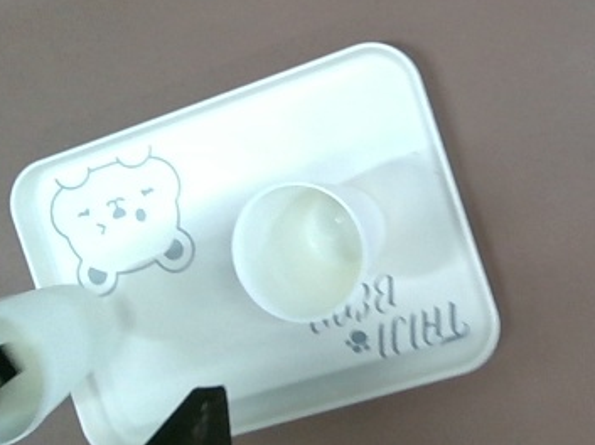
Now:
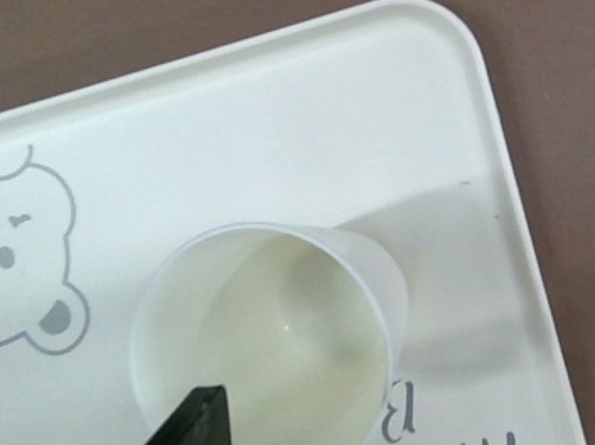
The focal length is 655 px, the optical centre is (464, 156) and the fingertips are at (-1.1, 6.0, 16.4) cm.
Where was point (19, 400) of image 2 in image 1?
[157, 301]
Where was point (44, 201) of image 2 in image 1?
[161, 179]
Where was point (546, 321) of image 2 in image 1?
[466, 234]
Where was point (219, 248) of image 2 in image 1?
[273, 199]
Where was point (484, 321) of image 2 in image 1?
[431, 236]
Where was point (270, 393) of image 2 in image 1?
[307, 281]
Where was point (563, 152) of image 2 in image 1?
[474, 130]
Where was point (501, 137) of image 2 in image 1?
[433, 125]
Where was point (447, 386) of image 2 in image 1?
[412, 277]
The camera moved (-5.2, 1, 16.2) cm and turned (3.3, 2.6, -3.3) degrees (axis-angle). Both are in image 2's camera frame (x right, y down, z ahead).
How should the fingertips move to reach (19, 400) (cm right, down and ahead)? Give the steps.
Match in image 1: (157, 301)
Lens distortion: small
With the camera's turn undone = (157, 301) rotated by (-3.3, -2.6, 3.3) degrees = (106, 325)
Parallax in x = 106 - 19 = 87 px
Pixels from centre = 106 - 464 = -358 px
Depth = (focal length * move right - pixels from centre * move ahead) / parallax = (655 * (-5.2) - (-358) * 16.2) / 87 = (-3406 - (-5799.6)) / 87 = 2393.6 / 87 = 27.5 cm
Right of the camera: about -19.0 cm
Down from the camera: about 10.4 cm
From the fingertips = (right, down, depth) - fingertips = (-19.0, 10.4, 27.5) - (-1.1, 6.0, 16.4) = (-17.9, 4.4, 11.1) cm
If I closed now, would that point be between the fingertips? no
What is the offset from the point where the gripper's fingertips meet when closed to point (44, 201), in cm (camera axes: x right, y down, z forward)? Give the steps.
Match in image 1: (161, 179)
Lens distortion: small
With the camera's turn undone = (161, 179) rotated by (-3.3, -2.6, 3.3) degrees = (121, 199)
Parallax in x = 121 - 44 = 77 px
Pixels from centre = 121 - 464 = -343 px
Depth = (focal length * move right - pixels from centre * move ahead) / parallax = (655 * (-5.2) - (-343) * 16.2) / 77 = (-3406 - (-5556.6)) / 77 = 2150.6 / 77 = 27.9 cm
Right of the camera: about -18.1 cm
Down from the camera: about 2.0 cm
From the fingertips = (right, down, depth) - fingertips = (-18.1, 2.0, 27.9) - (-1.1, 6.0, 16.4) = (-17.0, -4.0, 11.5) cm
If I closed now, would that point be between the fingertips? no
